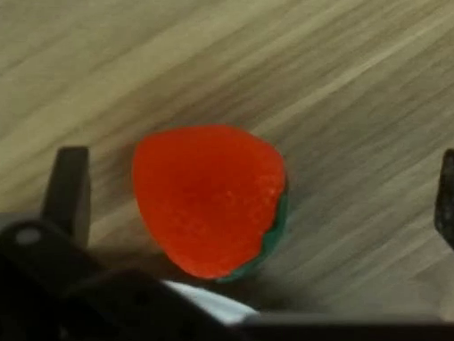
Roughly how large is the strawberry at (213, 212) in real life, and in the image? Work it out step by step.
Real size ≈ 4.5 cm
Edges: (204, 125), (220, 280)
Apparent size = sqrt((220 - 204)^2 + (280 - 125)^2) = 156 px
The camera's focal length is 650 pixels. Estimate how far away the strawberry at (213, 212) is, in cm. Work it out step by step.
Depth = focal length * real size / apparent size = 650 * 4.5 / 156 = 18.8 cm
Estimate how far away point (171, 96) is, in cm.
21.4
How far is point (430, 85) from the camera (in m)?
0.222
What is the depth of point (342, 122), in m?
0.221
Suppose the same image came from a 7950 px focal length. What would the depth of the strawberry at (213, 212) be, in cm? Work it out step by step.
Depth = focal length * real size / apparent size = 7950 * 4.5 / 156 = 229.3 cm
